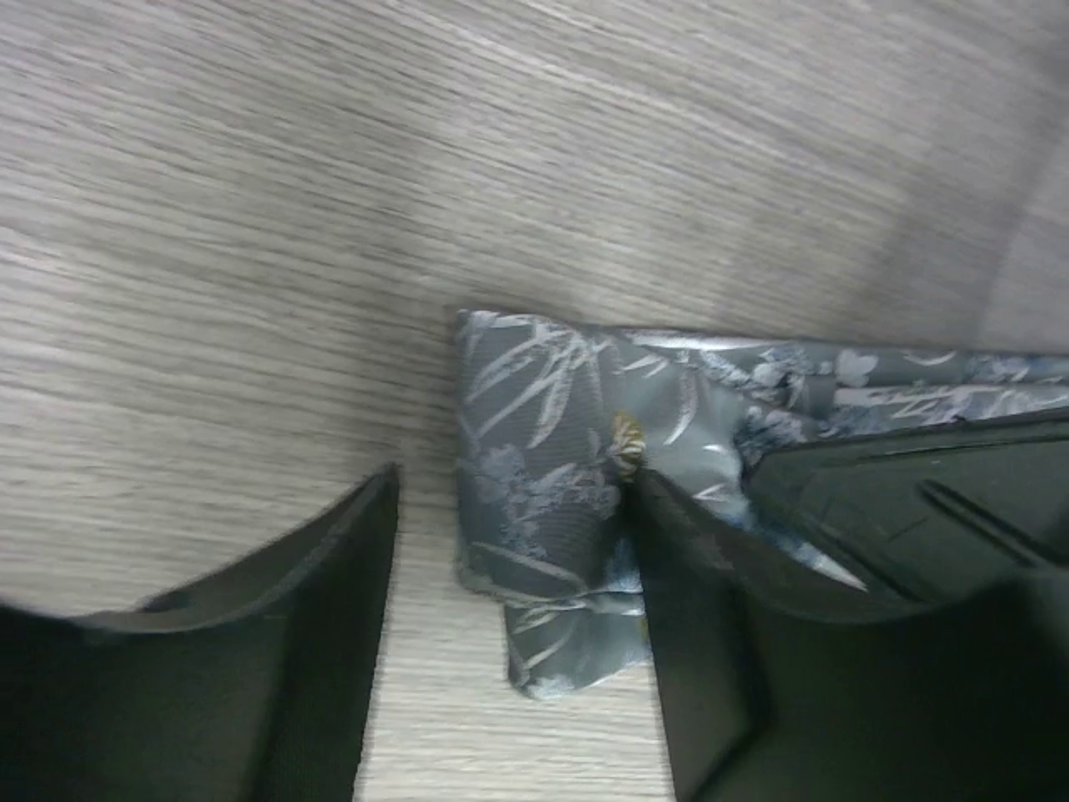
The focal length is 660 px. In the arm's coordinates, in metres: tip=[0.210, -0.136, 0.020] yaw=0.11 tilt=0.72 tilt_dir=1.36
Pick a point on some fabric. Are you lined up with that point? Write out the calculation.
Fabric: pixel (562, 405)
Going straight down, the gripper lands at: (521, 484)
Offset right in the image: about 0.005 m
Offset up in the image: about 0.021 m
Image right, in the arm's axes = (cos(yaw), sin(yaw)) = (cos(0.11), sin(0.11)) = (0.994, 0.110)
Image up, in the arm's axes = (-sin(yaw), cos(yaw)) = (-0.110, 0.994)
Move = offset right * image right + offset up * image up = 0.005 * (0.994, 0.110) + 0.021 * (-0.110, 0.994) = (0.003, 0.021) m
Target = tip + move = (0.210, -0.136) + (0.003, 0.021) = (0.213, -0.115) m
Length of the move = sqrt(0.003^2 + 0.021^2) = 0.021 m
Lined up (within 0.02 m)? 0.021 >= 0.02, so no
